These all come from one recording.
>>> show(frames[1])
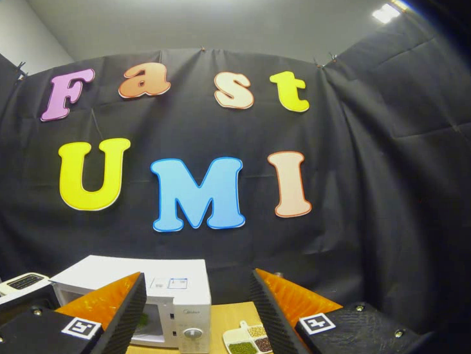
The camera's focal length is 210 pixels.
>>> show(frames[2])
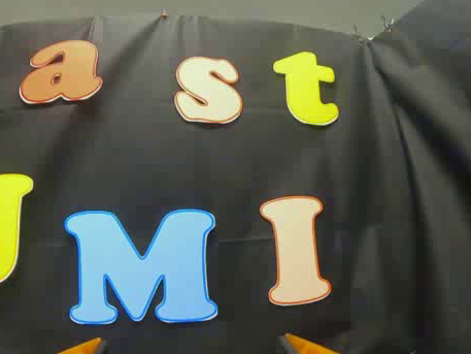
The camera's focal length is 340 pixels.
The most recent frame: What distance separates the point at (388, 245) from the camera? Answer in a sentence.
I'd say 83.4cm.

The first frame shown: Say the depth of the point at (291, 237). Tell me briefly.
Somewhere near 80.7cm.

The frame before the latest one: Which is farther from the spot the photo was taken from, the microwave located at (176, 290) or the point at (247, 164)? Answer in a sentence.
The point at (247, 164) is the more distant one.

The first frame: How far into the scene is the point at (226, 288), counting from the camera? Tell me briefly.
Roughly 69.8cm.

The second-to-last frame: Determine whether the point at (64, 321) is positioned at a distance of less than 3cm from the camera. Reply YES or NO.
NO

